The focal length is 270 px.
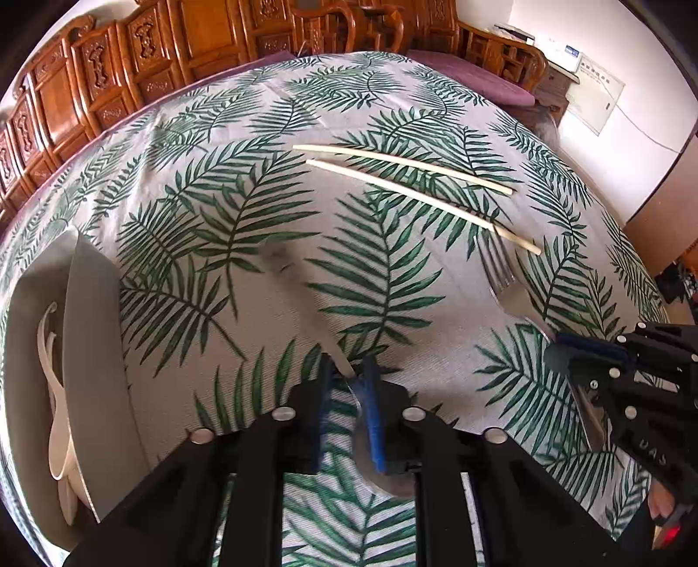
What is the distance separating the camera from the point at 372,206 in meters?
0.176

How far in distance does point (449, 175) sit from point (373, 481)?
220 millimetres

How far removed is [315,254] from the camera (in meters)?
0.157

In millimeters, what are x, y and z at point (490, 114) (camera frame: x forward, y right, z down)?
(272, 198, -254)

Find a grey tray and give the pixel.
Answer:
(91, 340)

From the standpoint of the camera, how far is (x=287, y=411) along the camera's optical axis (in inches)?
3.20

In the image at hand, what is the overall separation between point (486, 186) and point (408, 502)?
9.09 inches

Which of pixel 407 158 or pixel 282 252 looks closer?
pixel 282 252

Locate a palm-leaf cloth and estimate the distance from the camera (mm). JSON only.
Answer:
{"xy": [384, 279], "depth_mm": 151}

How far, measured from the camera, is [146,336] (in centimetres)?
13.1

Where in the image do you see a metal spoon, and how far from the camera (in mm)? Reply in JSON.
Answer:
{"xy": [305, 300], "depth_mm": 144}

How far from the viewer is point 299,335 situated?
0.446 ft

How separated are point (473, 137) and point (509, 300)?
0.634 ft

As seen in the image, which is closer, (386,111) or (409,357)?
(409,357)

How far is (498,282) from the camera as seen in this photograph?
0.501ft

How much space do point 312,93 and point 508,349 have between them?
34.8 centimetres

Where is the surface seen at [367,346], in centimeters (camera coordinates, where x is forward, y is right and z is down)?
(13.4, 0.9, 2.5)

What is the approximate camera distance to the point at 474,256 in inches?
6.31

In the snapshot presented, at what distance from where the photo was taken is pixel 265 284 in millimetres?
148

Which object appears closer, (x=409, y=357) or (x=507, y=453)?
(x=507, y=453)
